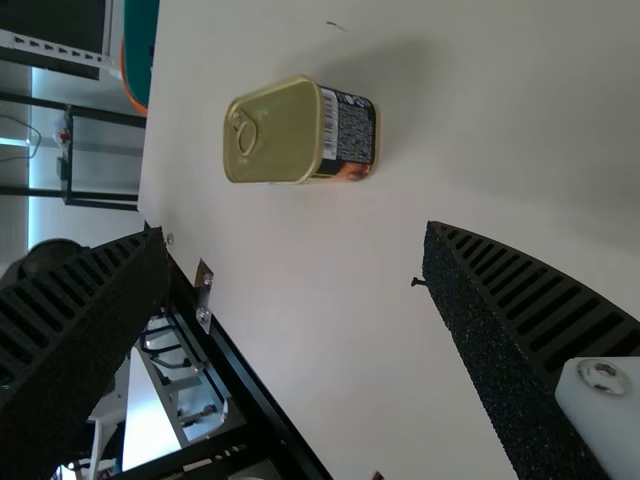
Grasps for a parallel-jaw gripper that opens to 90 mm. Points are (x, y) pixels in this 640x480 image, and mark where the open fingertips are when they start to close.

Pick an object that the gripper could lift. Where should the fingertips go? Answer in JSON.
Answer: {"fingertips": [[286, 201], [334, 71]]}

